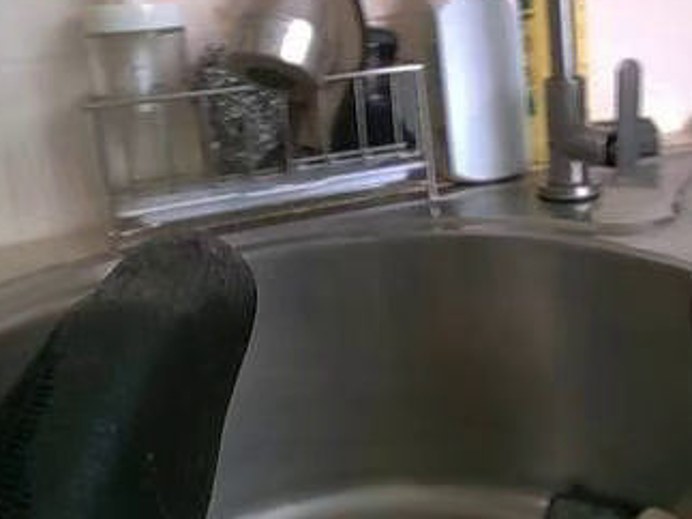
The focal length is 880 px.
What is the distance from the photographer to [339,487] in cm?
50.9

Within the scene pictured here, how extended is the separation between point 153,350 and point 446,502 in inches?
18.02

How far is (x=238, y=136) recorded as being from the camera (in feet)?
1.652

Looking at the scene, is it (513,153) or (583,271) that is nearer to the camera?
(583,271)

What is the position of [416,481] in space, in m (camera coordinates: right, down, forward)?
(0.041, 0.126, 0.512)

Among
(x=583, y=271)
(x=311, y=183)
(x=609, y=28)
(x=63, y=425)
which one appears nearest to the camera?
(x=63, y=425)

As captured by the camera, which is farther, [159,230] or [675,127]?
[675,127]

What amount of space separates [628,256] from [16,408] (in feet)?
1.258

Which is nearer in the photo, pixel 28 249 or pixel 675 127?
pixel 28 249

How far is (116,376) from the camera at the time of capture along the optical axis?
0.070 metres

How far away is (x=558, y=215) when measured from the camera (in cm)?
48.3

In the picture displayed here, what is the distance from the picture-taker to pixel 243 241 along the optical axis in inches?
19.32

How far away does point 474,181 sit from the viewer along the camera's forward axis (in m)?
0.548

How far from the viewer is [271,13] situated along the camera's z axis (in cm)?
31.9

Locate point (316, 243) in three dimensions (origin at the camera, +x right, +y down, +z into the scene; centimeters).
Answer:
(-1.6, -1.0, 48.6)

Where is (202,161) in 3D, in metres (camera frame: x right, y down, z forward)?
(-0.084, -0.058, 0.517)

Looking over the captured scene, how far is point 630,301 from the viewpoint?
1.368 ft

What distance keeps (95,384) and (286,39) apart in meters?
0.263

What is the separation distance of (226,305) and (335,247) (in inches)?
15.49

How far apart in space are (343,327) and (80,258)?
0.488 feet

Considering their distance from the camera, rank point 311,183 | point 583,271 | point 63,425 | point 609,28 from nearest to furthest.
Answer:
point 63,425
point 583,271
point 311,183
point 609,28

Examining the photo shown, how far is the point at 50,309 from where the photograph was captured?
435 mm

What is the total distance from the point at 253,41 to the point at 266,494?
271mm
